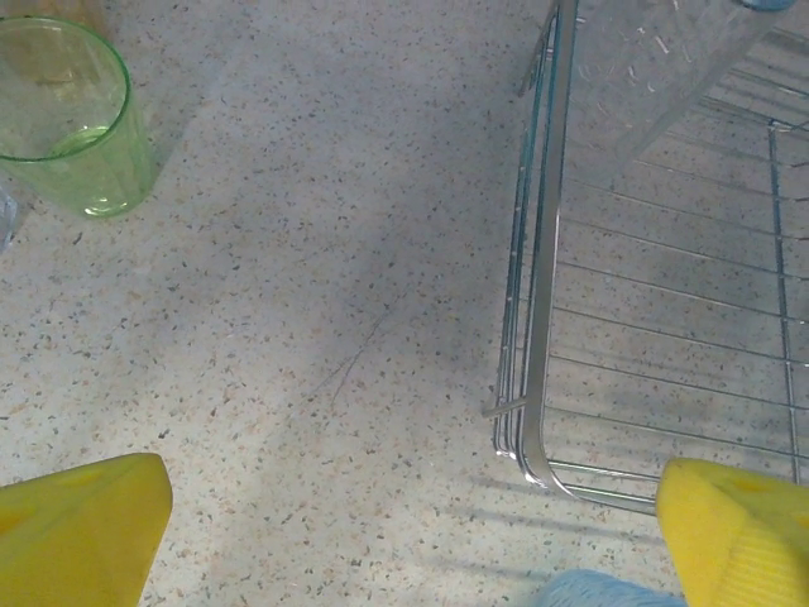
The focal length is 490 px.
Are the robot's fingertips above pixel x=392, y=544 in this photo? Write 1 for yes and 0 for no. 1
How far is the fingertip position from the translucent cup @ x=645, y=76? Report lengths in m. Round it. about 0.25 m
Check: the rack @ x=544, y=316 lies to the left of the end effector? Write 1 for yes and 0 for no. 0
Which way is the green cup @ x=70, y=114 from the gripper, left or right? left
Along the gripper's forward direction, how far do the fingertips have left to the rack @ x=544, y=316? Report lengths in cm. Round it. about 10 cm
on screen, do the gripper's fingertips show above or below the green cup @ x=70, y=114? below
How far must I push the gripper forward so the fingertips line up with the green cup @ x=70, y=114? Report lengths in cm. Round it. about 22 cm
